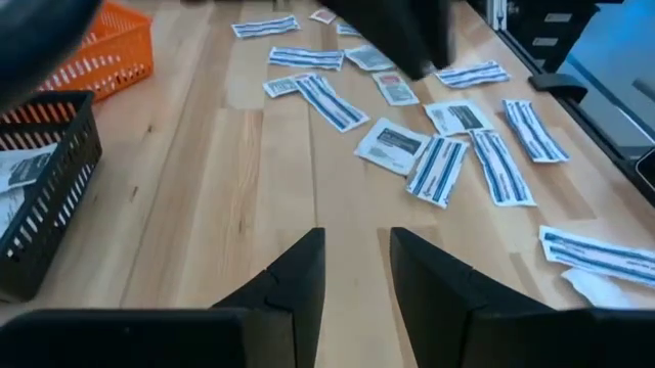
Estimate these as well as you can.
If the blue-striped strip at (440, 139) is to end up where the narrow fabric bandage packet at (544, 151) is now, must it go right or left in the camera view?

right

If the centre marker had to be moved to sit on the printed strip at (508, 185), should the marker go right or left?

right

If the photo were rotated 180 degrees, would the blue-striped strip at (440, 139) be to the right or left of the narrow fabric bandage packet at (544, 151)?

right

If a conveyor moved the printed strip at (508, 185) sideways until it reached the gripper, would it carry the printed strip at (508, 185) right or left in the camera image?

left

